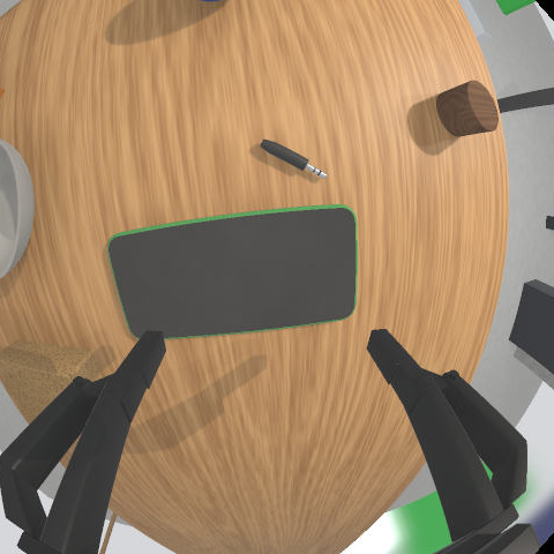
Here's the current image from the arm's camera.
Which way is the plug from the fingertips, left or right, and how far? -> Right by 13 mm
Is the phone on the gripper's line, within 40 mm? Write 1 for yes and 0 for no. -> 1
Closer to the TCP: the box near (43, 372) or the spot at (140, 188)? -> The spot at (140, 188)
